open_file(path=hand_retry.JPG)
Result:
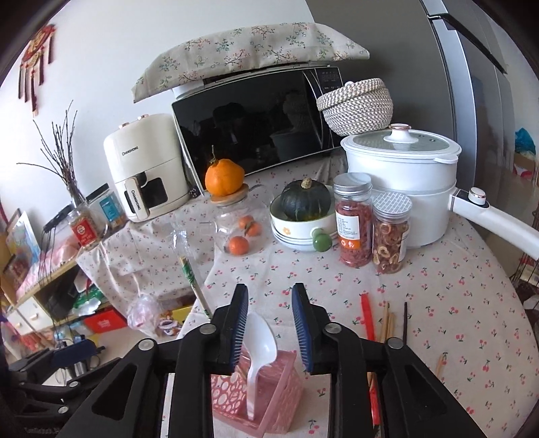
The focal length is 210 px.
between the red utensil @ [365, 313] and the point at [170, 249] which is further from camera The point at [170, 249].
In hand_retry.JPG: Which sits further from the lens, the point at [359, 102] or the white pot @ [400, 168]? The point at [359, 102].
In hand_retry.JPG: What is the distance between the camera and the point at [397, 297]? 25.4 centimetres.
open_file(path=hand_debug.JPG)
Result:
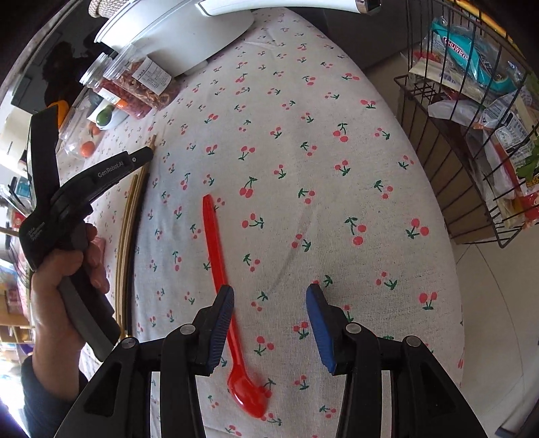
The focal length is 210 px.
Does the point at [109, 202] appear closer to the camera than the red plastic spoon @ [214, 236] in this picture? Nope.
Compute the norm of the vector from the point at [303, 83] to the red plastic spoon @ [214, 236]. 16.6 centimetres.
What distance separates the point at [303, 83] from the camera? 15.9 centimetres.
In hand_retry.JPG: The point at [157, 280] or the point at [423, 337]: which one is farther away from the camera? The point at [157, 280].
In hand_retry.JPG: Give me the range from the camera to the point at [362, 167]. 28.8 centimetres.
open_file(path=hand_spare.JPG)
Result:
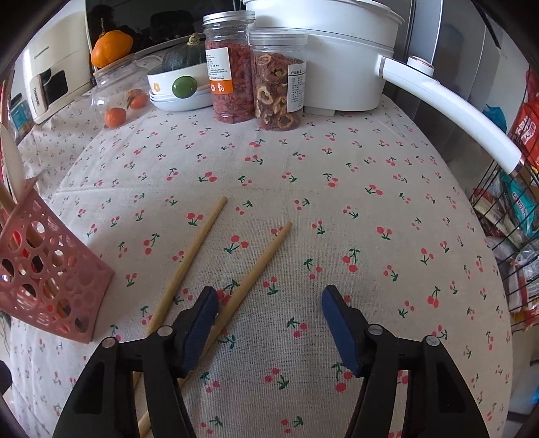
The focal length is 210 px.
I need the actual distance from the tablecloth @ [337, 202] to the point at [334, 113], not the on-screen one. 17.1 centimetres.
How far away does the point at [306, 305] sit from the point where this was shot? 11.9 centimetres.
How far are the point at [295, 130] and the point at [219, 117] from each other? 9.9 centimetres.
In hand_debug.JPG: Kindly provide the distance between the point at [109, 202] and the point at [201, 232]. 21.5 centimetres.
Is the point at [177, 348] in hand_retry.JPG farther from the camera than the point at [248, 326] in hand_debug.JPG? Nope.
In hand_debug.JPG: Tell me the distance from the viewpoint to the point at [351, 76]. 14.2 centimetres.
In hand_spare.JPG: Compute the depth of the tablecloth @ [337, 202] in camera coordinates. 16.1 centimetres.
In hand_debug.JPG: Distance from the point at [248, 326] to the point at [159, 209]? 15.0 centimetres.
